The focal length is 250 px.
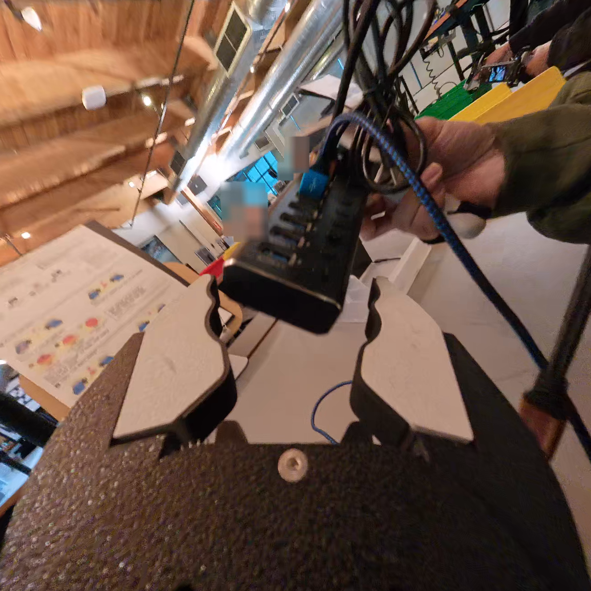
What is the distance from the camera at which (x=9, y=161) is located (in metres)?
3.196

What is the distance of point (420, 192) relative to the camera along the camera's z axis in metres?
0.120

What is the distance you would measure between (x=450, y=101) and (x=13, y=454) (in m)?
3.665

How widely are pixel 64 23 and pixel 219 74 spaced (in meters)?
1.736

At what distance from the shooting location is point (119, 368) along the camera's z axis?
73 millimetres

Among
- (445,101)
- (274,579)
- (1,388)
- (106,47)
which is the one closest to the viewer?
(274,579)

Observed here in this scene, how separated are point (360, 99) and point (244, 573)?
4.609ft

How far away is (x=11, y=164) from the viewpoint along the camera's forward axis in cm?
320.3

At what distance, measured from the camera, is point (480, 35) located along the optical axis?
2.026 metres

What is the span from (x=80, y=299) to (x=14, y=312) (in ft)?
0.327

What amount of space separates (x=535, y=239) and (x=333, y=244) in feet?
1.157

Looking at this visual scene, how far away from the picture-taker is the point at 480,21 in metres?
1.987

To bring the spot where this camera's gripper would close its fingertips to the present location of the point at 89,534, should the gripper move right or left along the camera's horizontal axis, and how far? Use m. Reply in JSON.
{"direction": "left", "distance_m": 0.034}

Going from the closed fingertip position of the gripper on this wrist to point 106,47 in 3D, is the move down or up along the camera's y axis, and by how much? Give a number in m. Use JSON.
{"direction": "up", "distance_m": 2.930}

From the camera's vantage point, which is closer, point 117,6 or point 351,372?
point 351,372

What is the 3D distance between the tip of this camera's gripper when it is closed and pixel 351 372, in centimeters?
24.4

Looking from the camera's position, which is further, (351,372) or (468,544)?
(351,372)

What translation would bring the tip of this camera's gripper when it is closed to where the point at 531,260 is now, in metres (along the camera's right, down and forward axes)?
(0.280, -0.030, 0.150)

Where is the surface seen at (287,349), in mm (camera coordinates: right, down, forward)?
(-16, 111, 508)

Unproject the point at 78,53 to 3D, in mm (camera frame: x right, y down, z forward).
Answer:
(-2414, -2702, 2764)

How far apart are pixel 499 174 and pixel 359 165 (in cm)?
12.1

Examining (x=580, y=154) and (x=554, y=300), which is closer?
(x=580, y=154)

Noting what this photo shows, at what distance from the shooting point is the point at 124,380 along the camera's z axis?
0.070 meters

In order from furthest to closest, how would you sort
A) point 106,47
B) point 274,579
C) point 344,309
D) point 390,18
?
1. point 106,47
2. point 344,309
3. point 390,18
4. point 274,579

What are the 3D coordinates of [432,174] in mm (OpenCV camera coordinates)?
(102, -91, 185)

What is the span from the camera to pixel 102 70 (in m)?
2.886

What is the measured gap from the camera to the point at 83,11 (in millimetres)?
2478
